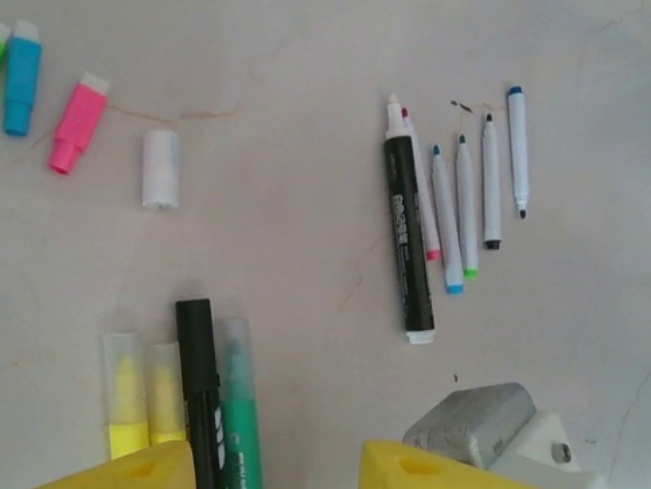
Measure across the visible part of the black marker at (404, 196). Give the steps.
Real size ≈ 14.1 cm
Edges: (393, 94), (421, 343)
Size in the image = √((421 − 393)² + (343 − 94)²) = 251 px
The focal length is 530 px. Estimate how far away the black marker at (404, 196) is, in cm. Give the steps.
Depth = focal length × real size ÷ size in the image = 530 × 14.1 ÷ 251 = 29.8 cm
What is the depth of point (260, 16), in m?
0.26
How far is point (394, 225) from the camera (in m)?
0.29
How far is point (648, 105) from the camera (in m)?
0.45
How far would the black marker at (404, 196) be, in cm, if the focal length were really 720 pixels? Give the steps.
Depth = focal length × real size ÷ size in the image = 720 × 14.1 ÷ 251 = 40.4 cm
